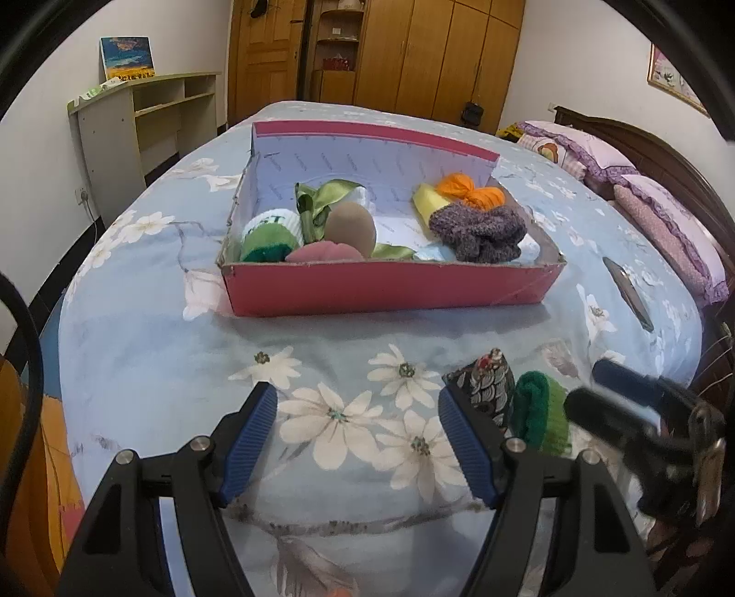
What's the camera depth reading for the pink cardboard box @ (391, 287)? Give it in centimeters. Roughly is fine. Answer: 18 cm
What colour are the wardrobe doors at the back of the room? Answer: Brown
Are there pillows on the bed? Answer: Yes, there are
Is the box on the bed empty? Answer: No, it has items in it
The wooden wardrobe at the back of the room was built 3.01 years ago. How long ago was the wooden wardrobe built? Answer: 3.01 years ago
